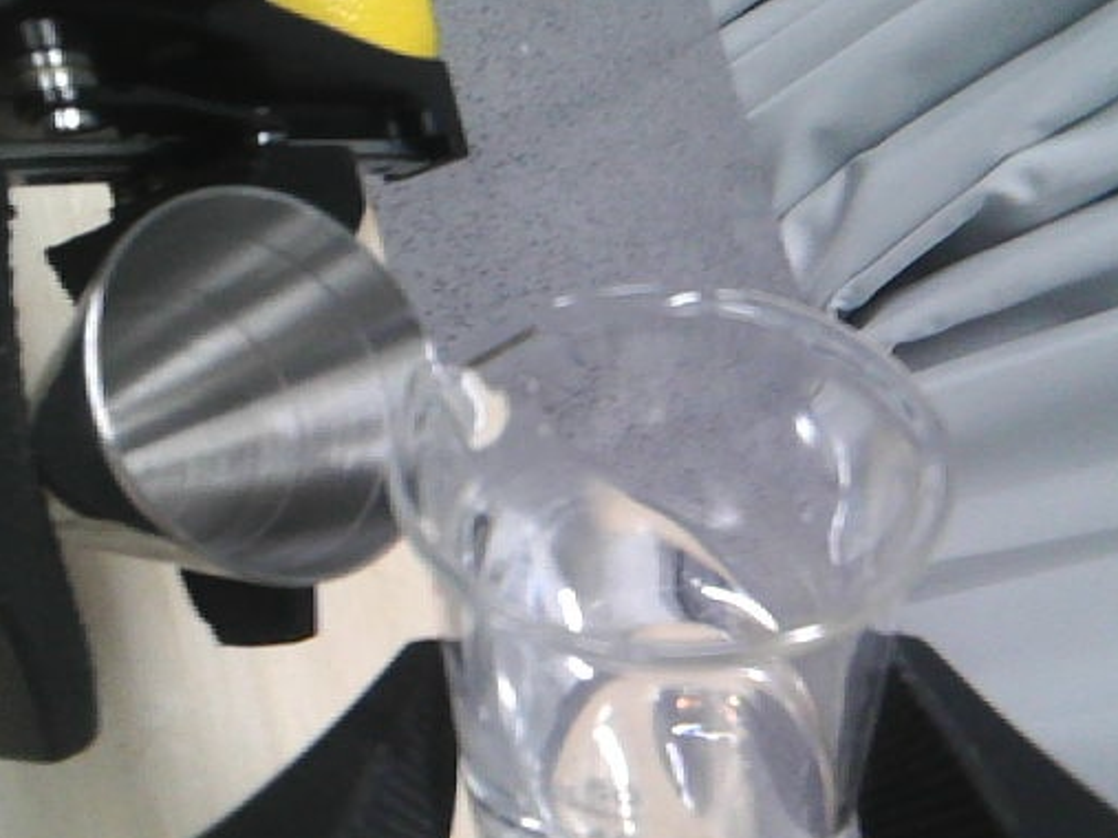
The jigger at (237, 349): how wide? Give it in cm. ~3.6 centimetres
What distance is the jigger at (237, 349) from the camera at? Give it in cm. ~12.9 centimetres
